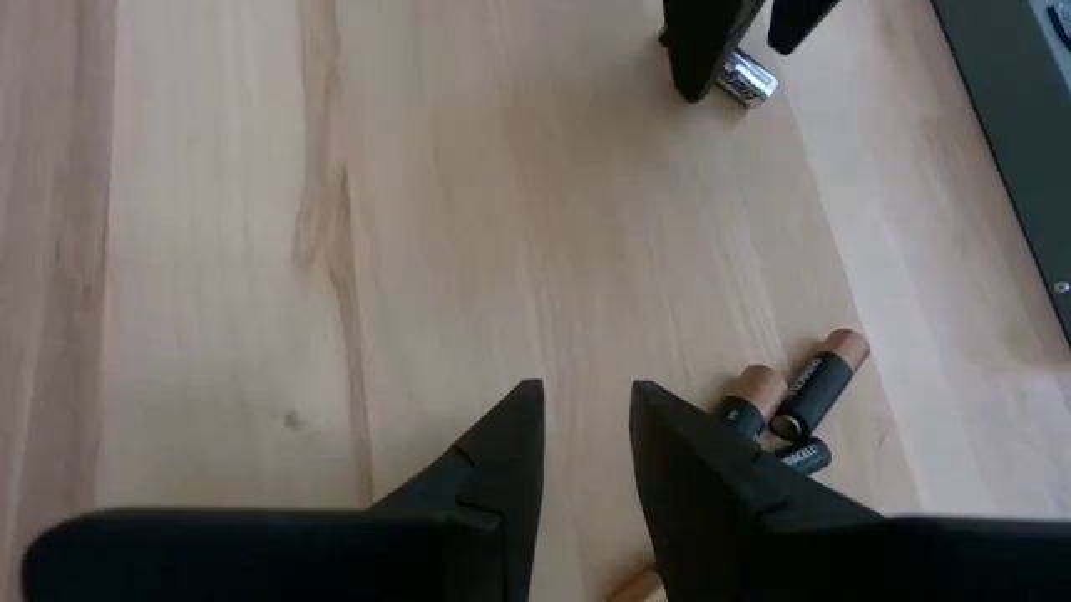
Please work out how wide the dark battery at (x=824, y=378) is. (Unit: centimeters) -> It's about 1.3 cm across.
